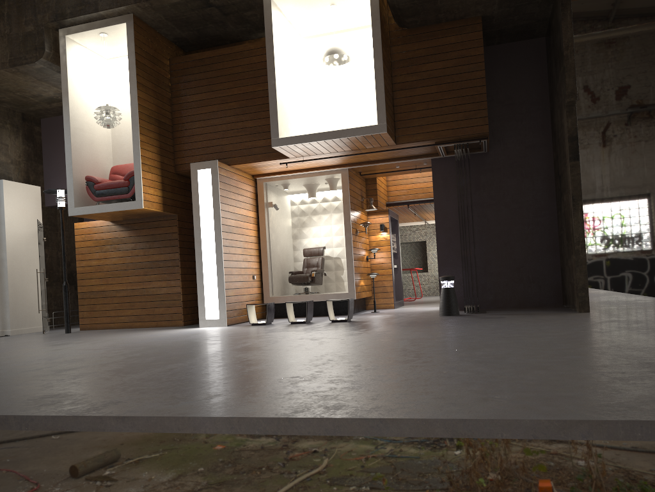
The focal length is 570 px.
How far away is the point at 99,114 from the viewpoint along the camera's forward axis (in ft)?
34.7

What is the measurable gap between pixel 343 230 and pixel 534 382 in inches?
397

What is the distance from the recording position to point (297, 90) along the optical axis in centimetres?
1085

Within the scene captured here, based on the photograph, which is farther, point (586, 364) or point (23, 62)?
point (23, 62)

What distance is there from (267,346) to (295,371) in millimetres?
2042

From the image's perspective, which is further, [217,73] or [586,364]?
[217,73]

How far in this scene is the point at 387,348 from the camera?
561 centimetres

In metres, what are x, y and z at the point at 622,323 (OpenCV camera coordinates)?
(3.52, 0.58, 6.75)

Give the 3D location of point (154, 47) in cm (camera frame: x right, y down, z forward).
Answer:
(-331, -434, 1084)

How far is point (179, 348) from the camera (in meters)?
6.85

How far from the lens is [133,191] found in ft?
34.1

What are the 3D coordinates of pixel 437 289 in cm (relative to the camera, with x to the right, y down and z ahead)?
(400, 56, 2053)

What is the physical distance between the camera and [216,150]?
11.0m

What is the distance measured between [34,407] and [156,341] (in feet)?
14.6

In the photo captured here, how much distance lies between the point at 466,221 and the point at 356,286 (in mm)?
2587

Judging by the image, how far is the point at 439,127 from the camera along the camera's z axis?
9.86m

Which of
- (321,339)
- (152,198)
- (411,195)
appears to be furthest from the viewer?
(411,195)

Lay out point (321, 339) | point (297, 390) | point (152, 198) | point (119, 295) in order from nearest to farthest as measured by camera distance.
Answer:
point (297, 390) → point (321, 339) → point (152, 198) → point (119, 295)

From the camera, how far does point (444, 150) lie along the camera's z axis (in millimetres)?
10444

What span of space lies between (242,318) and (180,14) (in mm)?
5741

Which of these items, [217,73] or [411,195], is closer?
[217,73]

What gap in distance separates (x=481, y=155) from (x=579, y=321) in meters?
4.71

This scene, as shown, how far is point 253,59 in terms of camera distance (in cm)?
1082
